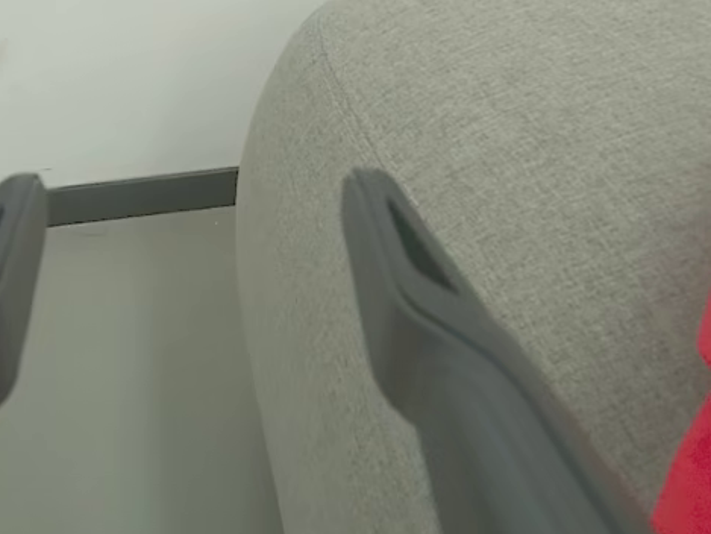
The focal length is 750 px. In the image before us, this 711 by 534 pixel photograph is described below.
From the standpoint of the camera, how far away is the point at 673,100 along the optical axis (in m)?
0.273

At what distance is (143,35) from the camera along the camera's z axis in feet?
2.077

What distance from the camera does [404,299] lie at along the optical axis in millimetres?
93

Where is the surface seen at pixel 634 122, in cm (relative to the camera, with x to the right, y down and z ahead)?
(8.7, -4.7, 26.8)

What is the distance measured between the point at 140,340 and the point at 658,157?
0.509 metres

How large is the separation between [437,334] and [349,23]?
0.300 m

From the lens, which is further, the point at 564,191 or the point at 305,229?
the point at 305,229

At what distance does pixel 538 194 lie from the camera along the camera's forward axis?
25.5 centimetres

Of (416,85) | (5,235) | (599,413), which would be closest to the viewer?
(5,235)

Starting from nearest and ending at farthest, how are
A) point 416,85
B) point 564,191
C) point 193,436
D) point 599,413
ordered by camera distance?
point 599,413 → point 564,191 → point 416,85 → point 193,436

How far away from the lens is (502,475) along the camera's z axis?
7.6 centimetres

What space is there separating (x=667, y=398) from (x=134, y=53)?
1.842 feet

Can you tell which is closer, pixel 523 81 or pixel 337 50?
pixel 523 81

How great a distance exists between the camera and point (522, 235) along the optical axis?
0.809ft

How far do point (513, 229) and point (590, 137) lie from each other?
0.144 ft

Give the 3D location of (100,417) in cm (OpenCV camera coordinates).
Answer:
(-21.1, 12.9, 60.4)

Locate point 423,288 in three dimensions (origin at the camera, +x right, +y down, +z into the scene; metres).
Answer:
(0.008, 0.003, 0.094)

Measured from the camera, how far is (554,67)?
29.5 centimetres

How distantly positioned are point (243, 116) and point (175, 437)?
0.315 m

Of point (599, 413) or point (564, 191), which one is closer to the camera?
point (599, 413)

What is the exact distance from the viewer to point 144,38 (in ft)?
2.086

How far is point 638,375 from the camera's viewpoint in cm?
20.9

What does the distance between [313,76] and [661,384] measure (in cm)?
21.0
